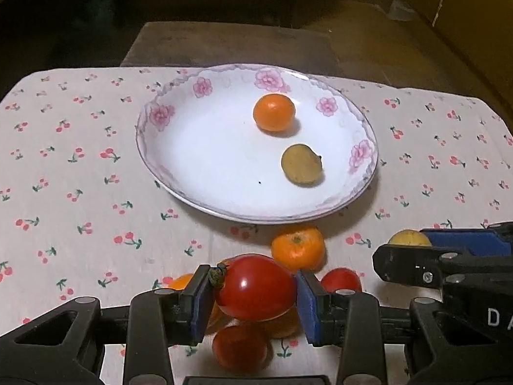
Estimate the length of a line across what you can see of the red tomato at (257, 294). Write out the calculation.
Physical size ≈ 2.8 cm
Edge pixels: (249, 323), (269, 256)
Size in the image = √((269 - 249)² + (323 - 256)²) = 70 px
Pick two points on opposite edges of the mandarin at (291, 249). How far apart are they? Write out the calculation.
Physical size ≈ 3.5 cm
Edge pixels: (270, 250), (326, 248)
Size in the image = √((326 - 270)² + (250 - 248)²) = 56 px
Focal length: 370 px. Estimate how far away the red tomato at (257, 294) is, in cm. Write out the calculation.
Depth = focal length × physical size / size in the image = 370 × 2.8 / 70 = 14.8 cm
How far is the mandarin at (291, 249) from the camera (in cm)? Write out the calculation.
Depth = focal length × physical size / size in the image = 370 × 3.5 / 56 = 23.1 cm
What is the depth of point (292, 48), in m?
0.459
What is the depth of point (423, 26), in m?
1.063
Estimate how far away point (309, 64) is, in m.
0.434
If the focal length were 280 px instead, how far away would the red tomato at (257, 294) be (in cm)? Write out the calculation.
Depth = focal length × physical size / size in the image = 280 × 2.8 / 70 = 11.2 cm
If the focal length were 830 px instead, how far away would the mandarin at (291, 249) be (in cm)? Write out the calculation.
Depth = focal length × physical size / size in the image = 830 × 3.5 / 56 = 51.9 cm
